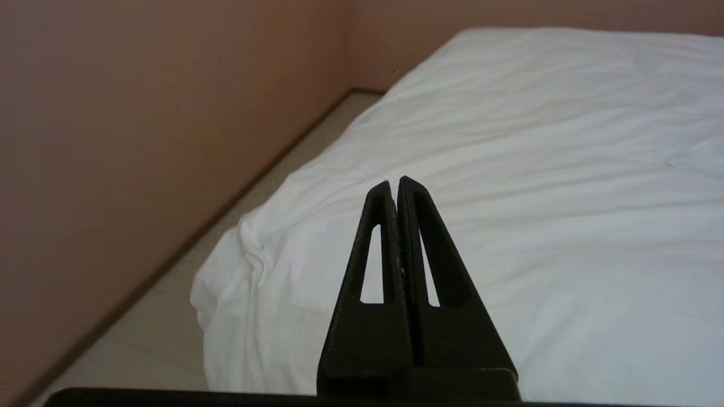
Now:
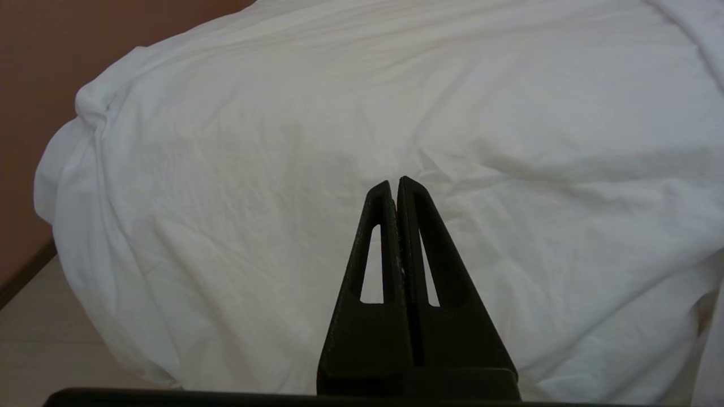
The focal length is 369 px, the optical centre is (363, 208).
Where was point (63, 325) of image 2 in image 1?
[167, 340]
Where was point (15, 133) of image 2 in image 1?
[159, 168]
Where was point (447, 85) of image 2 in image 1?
[557, 322]
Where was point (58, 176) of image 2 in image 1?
[215, 291]
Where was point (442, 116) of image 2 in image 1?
[548, 361]
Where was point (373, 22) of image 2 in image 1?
[492, 194]
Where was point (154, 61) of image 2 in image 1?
[302, 207]
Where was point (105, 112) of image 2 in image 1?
[260, 252]
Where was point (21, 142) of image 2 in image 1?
[162, 174]
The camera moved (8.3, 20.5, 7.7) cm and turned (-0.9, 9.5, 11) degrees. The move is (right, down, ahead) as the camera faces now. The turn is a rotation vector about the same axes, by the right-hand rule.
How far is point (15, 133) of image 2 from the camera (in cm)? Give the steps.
In image 1: (159, 168)
Lens distortion: small
Without the rotation = (159, 168) rotated by (0.9, -9.5, -11) degrees = (65, 208)
Shift in y = 208 - 133 = 75 px
Pixels from centre = 208 - 208 = 0 px
Depth = (focal length · move down - pixels from centre · move ahead) / shift = (369 · 20.5 - 0 · 7.7) / 75 = (7564.5 - 0) / 75 = 7564.5 / 75 = 100.9 cm
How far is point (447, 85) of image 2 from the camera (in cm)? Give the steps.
In image 1: (557, 322)
Lens distortion: small
Without the rotation = (557, 322) rotated by (0.9, -9.5, -11) degrees = (500, 277)
Shift in y = 277 - 85 = 192 px
Pixels from centre = 277 - 208 = 69 px
Depth = (focal length · move down - pixels from centre · move ahead) / shift = (369 · 20.5 - 69 · 7.7) / 192 = (7564.5 - 531.3) / 192 = 7033.2 / 192 = 36.6 cm
